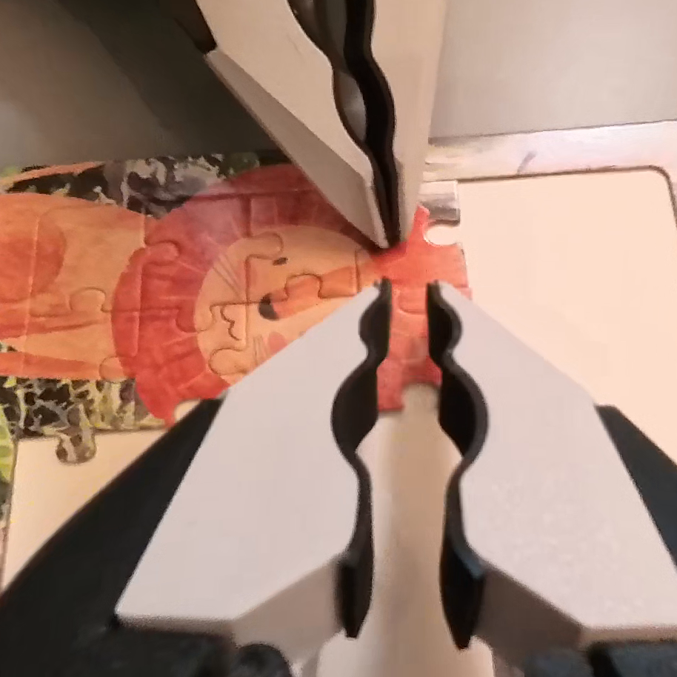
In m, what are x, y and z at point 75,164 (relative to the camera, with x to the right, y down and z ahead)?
(-0.078, -0.053, 0.196)

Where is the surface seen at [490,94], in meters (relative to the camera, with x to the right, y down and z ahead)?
(0.049, -0.076, 0.182)

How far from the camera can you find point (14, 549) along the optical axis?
0.166 m

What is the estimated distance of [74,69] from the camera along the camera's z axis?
20.7cm

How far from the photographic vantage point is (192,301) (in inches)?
7.00

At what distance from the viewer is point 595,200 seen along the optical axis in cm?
16.7

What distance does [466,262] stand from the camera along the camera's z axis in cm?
16.8

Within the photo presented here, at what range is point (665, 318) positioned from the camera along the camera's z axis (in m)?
0.154

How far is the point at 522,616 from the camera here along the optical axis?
0.065 m

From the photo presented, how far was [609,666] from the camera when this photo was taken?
57 millimetres

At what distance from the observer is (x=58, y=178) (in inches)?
7.69
